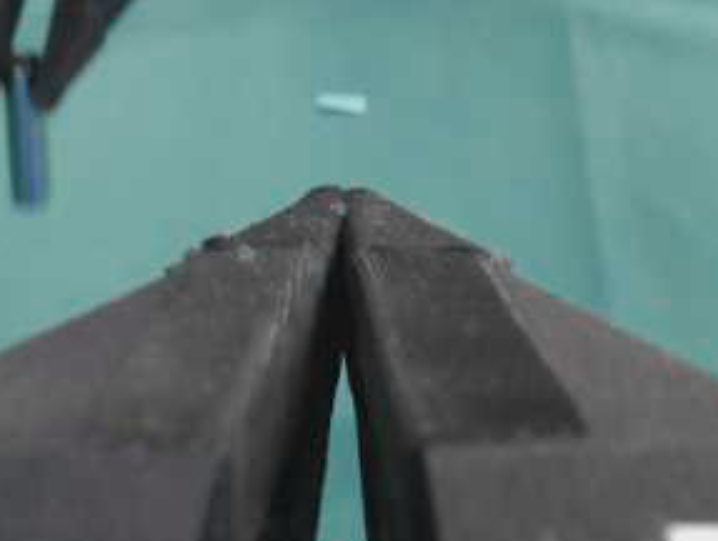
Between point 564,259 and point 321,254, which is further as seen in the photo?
point 564,259

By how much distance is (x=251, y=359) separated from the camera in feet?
0.250

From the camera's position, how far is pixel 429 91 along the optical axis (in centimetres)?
63.1

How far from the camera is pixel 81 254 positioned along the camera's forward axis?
54.7 cm

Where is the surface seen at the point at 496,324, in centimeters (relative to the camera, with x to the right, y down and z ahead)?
(0.7, 0.3, 8.1)

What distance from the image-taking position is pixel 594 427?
65mm

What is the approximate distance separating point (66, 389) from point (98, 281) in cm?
47.2

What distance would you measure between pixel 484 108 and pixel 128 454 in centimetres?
56.7

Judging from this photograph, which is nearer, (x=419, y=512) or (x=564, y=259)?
(x=419, y=512)

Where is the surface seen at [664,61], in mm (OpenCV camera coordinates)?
(125, -86, 652)

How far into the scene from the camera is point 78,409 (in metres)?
0.068

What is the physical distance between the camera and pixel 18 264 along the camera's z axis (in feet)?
1.776

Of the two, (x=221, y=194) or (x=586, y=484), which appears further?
(x=221, y=194)

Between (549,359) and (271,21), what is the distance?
1.982ft

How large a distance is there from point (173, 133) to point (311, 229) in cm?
50.1

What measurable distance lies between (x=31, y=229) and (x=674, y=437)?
508 mm

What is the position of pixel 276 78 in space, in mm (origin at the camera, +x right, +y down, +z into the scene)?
(-33, -77, 635)

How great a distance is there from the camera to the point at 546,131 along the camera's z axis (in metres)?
0.612

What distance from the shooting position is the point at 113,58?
63.3 centimetres

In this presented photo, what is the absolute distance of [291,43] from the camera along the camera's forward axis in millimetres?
654

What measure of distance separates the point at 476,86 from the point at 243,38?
9.9 cm

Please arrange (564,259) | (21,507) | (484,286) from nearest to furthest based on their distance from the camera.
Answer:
1. (21,507)
2. (484,286)
3. (564,259)

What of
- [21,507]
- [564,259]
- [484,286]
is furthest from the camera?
[564,259]
